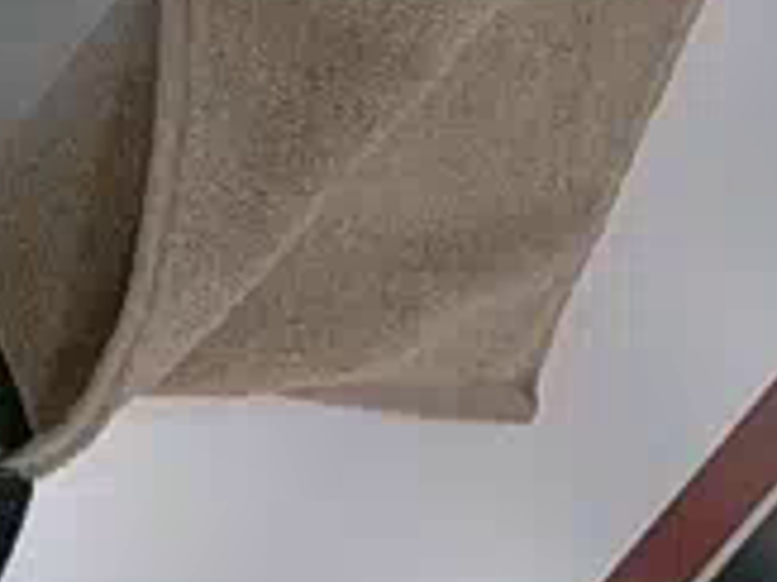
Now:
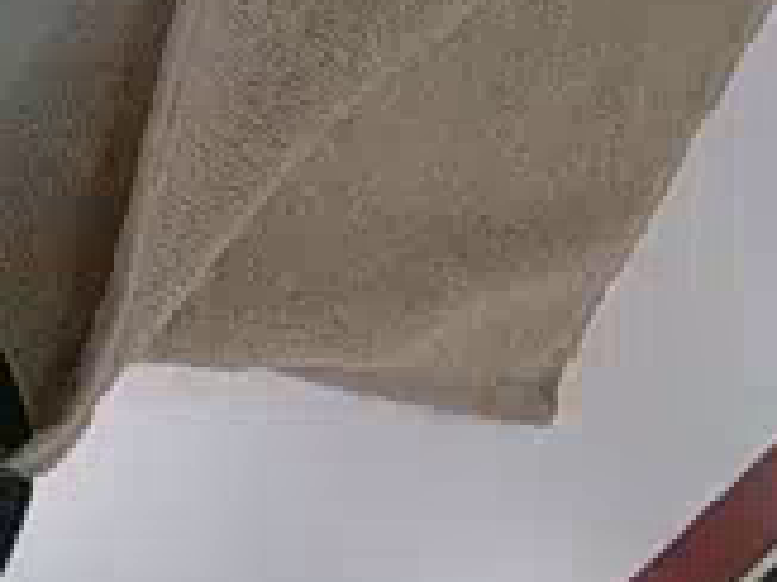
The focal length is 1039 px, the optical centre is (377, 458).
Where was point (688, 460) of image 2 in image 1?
[659, 446]
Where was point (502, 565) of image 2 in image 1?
[495, 564]
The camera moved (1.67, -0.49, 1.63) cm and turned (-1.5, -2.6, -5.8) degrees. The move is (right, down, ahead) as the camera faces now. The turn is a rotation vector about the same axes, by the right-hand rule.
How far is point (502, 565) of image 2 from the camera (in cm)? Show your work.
In image 1: (495, 564)
Lens distortion: small
Corrected for the turn = (495, 564) rotated by (1.5, 2.6, 5.8) degrees = (533, 551)
Parallax in x = 533 − 502 = 31 px
Pixels from centre = 533 − 377 = 156 px
Depth = (focal length × move right − pixels from centre × move ahead) ÷ parallax = (1039 × 1.67 − 156 × 1.63) ÷ 31 = (1735.13 − 254.28) ÷ 31 = 1480.85 ÷ 31 = 47.8 cm
